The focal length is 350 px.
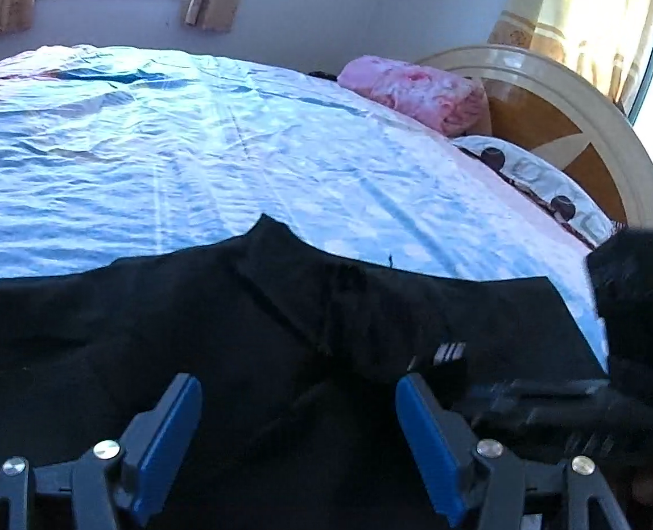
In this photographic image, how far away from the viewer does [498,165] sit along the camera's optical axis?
0.98 metres

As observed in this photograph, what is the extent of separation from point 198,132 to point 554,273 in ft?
1.80

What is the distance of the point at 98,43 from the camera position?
1458 millimetres

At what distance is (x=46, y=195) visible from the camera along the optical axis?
22.1 centimetres

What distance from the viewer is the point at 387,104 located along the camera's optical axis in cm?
127.1

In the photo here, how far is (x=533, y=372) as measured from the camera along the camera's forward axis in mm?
227

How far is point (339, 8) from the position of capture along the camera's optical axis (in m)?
2.00

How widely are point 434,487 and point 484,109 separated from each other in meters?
1.68

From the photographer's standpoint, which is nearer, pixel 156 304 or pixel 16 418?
pixel 16 418

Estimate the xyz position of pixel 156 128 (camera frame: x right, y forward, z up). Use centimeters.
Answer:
(-21.5, 38.7, 18.1)

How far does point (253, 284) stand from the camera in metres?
0.20

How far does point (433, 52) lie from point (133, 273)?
2.08 metres

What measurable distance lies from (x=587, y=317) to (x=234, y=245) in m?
0.45

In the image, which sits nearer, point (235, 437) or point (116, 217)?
point (235, 437)

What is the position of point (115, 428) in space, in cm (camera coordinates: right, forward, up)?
(-8.1, 10.5, -6.3)

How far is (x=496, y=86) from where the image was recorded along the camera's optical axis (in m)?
1.34

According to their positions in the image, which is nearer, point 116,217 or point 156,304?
point 156,304

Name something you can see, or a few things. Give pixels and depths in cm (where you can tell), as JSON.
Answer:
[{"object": "bed", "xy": [194, 145], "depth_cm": 37.8}, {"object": "round wooden headboard", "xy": [575, 100]}, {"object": "pink pillow", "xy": [421, 88], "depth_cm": 122.6}]
